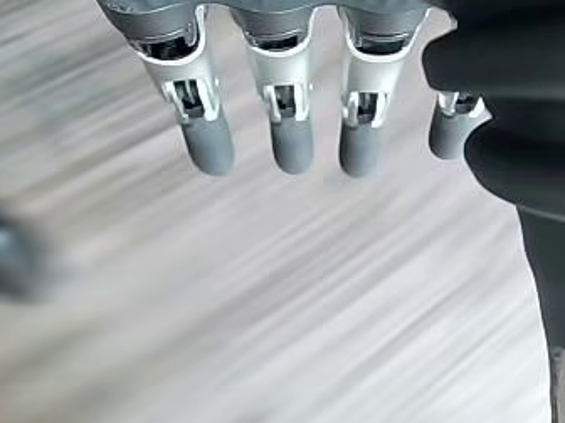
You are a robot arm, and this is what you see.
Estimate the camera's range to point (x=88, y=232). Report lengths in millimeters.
Somewhere near 580mm.
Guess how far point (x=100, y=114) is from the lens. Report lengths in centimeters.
58.6cm.
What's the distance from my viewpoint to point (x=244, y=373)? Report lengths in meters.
I'd estimate 0.627m.
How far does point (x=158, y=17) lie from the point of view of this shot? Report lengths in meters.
Approximately 0.115m.
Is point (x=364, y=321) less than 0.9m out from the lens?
yes
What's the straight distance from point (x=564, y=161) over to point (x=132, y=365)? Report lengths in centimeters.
Around 59.8cm.
